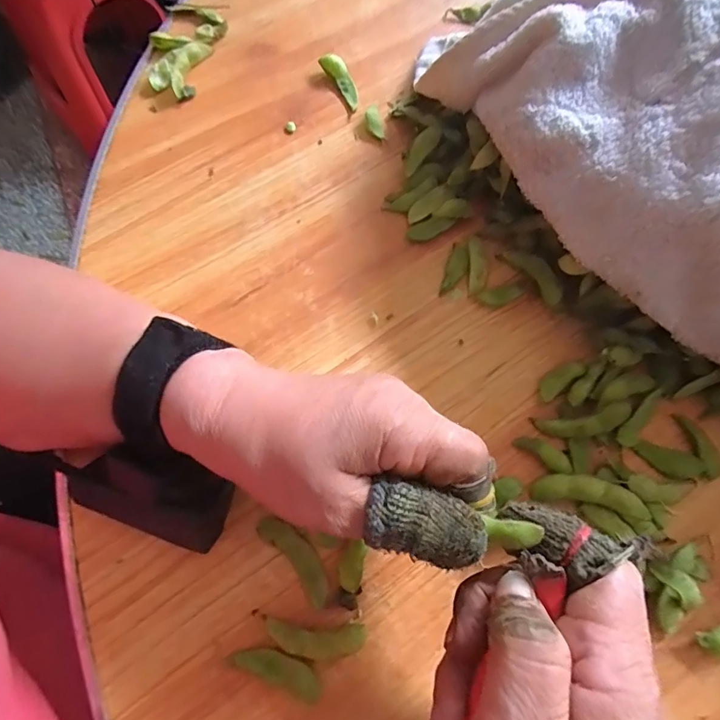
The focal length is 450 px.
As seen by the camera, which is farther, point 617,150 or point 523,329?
point 523,329

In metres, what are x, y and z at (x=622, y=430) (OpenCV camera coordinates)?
(0.145, 0.039, 0.254)

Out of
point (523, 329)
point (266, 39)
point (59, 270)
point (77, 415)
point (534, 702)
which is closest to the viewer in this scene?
point (534, 702)

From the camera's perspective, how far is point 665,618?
0.23 metres

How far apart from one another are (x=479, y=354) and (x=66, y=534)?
0.25 metres

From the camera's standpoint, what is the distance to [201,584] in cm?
22.9

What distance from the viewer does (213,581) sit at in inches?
9.04

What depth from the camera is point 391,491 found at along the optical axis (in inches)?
6.87

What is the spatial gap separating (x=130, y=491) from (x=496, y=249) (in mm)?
249

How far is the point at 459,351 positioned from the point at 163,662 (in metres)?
0.22

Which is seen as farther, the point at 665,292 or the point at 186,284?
the point at 186,284

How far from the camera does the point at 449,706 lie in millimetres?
171

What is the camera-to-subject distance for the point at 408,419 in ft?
0.58

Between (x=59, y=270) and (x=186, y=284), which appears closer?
(x=59, y=270)

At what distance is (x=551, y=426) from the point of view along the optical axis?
25.4 cm

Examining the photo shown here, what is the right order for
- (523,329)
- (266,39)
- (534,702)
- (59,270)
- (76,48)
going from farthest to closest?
(76,48), (266,39), (523,329), (59,270), (534,702)

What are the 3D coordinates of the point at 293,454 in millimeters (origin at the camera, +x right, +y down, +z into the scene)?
(-25, 36, 171)

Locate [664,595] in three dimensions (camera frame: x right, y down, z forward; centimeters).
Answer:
(15.0, 11.6, 22.7)

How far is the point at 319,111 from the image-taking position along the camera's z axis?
324 mm

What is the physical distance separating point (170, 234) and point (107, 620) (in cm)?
22.0

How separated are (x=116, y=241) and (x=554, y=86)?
26.9 centimetres

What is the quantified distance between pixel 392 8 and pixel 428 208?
195 mm

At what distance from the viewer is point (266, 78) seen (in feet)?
1.09
